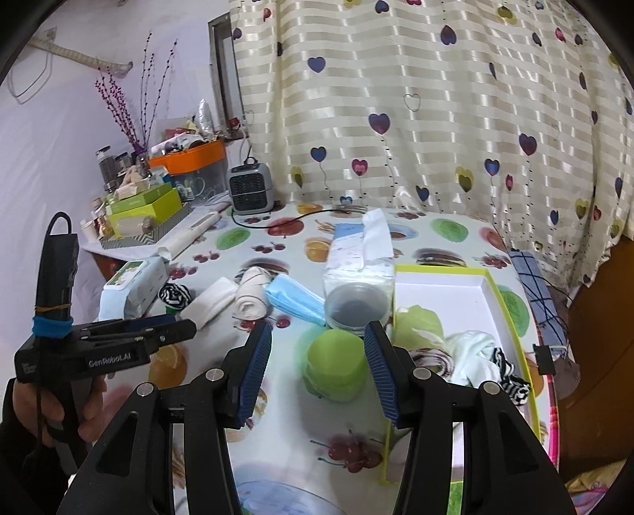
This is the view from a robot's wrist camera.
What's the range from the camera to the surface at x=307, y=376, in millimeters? Roughly 222 millimeters from the viewpoint.
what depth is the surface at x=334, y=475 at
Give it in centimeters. Its depth is about 15.4 centimeters.
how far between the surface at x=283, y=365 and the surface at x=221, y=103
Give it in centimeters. Roughly 90.3 centimeters in a straight line.
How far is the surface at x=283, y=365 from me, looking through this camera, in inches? It's 10.2 inches away.
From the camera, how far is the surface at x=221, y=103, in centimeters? It's roughly 71.0 centimeters from the lens.
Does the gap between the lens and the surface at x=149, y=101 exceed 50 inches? Nope
